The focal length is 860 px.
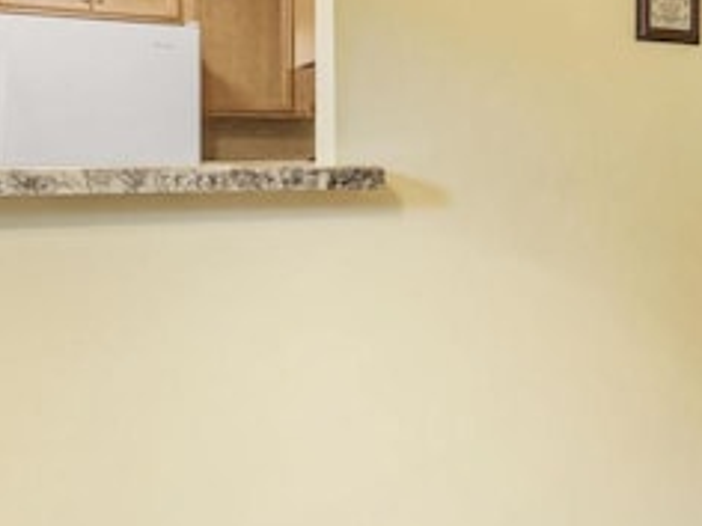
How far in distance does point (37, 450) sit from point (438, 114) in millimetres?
891

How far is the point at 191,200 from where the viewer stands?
159cm

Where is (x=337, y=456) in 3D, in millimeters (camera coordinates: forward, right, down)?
(1713, -10, 352)

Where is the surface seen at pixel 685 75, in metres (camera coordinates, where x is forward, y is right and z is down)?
(1.83, 0.76, -0.42)

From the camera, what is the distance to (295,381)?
5.50 feet

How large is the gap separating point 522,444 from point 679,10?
1.01 meters

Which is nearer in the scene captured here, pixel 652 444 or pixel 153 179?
pixel 153 179

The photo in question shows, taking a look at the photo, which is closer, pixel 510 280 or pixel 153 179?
pixel 153 179

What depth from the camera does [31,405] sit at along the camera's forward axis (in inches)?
62.0

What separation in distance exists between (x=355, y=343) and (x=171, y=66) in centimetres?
225

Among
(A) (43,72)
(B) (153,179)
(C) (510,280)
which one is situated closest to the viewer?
(B) (153,179)

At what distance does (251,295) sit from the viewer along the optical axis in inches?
64.3

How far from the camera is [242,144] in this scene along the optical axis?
14.2 ft

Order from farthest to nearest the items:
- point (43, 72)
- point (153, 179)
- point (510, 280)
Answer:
point (43, 72) > point (510, 280) > point (153, 179)

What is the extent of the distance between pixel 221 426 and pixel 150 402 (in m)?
0.13

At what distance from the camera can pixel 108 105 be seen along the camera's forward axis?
3.51 meters

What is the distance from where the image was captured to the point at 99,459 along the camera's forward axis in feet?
5.29

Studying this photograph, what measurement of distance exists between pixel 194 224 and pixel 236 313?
0.18m

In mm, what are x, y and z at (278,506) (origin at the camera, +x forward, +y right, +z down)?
(1700, -115, 432)

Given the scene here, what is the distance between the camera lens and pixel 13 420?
157 cm

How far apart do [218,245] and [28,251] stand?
0.96 feet

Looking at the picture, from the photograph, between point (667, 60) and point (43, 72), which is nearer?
point (667, 60)

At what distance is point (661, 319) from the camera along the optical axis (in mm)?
1889
